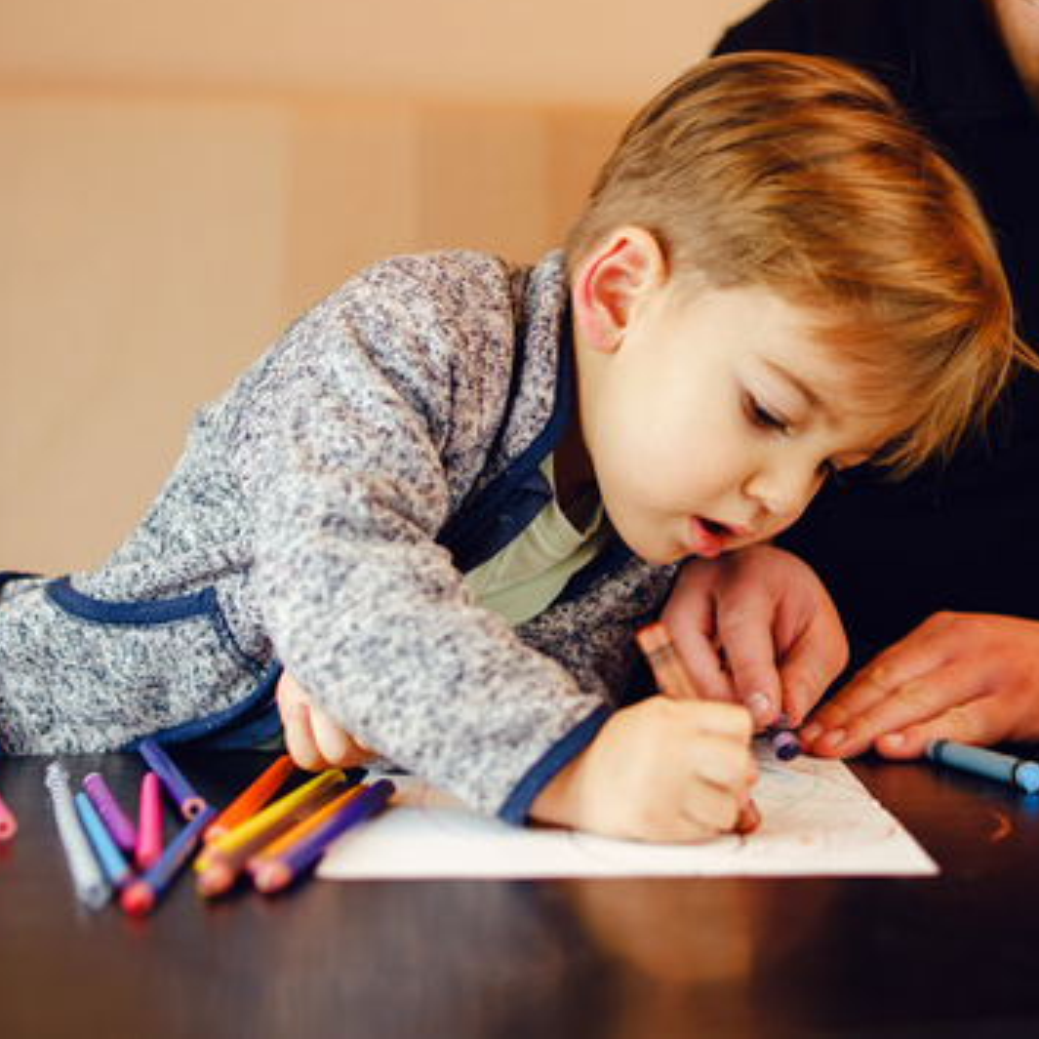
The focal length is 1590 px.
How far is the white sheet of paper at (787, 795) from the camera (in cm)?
63.2
